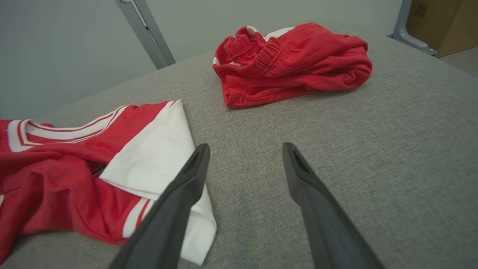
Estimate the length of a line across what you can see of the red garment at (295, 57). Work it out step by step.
Real size ≈ 16.5 cm
Opposite edges: (215, 71), (367, 46)
Size in pixels = sqrt((367 - 215)^2 + (71 - 46)^2) = 154 px
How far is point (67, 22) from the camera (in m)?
0.459
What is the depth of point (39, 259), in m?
0.138
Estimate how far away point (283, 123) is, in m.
0.175
